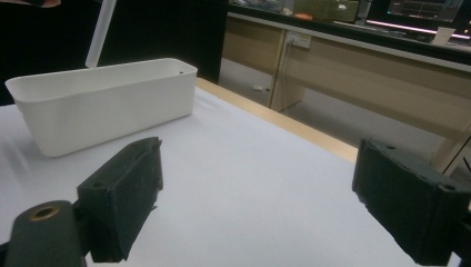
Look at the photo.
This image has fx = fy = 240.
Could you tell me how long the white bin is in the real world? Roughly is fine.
258 mm

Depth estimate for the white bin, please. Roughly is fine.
336 mm

